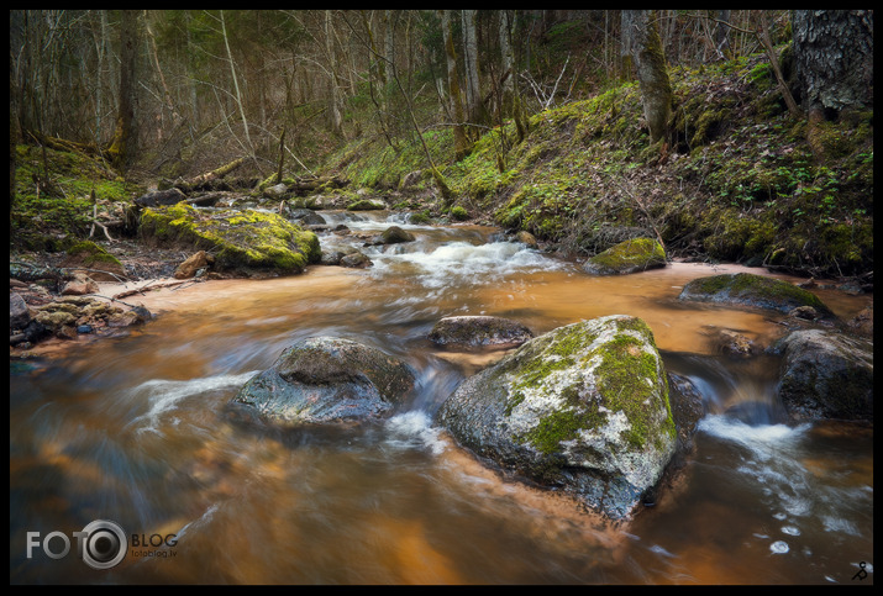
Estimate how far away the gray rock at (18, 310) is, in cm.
396.3
